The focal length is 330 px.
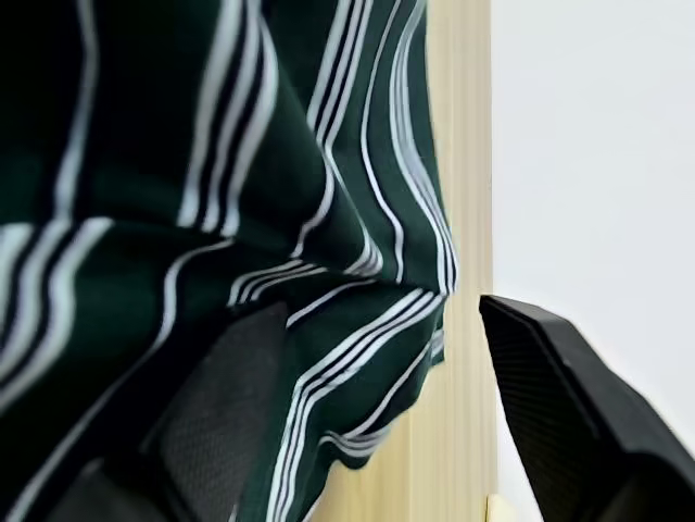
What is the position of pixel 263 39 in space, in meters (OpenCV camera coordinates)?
(-0.015, -0.040, 0.056)

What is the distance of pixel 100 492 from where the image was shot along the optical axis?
36 mm

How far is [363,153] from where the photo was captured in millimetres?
118

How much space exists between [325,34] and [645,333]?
61.1cm

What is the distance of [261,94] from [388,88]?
0.262ft

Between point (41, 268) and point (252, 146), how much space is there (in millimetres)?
42

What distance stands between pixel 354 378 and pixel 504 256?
21.29 inches

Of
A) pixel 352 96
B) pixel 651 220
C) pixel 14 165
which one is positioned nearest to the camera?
pixel 14 165

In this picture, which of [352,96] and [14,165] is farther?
[352,96]

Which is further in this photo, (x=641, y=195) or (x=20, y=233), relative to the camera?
(x=641, y=195)

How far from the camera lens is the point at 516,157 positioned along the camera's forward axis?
1.930ft

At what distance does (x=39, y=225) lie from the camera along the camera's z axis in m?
0.056

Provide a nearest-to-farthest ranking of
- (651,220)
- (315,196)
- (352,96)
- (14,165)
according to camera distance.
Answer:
(14,165)
(315,196)
(352,96)
(651,220)

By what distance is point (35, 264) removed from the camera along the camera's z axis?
0.183 feet

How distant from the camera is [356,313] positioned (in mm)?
116

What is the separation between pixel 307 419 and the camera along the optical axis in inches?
4.72

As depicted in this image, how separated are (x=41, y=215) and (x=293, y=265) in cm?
5.1

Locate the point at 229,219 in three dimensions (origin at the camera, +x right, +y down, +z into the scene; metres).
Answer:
(-0.026, -0.013, 0.071)

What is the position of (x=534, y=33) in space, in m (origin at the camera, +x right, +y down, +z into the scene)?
(0.334, -0.444, 0.594)

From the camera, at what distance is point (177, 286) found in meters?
0.069

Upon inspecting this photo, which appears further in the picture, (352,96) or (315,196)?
(352,96)

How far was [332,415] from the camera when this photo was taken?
0.416 ft
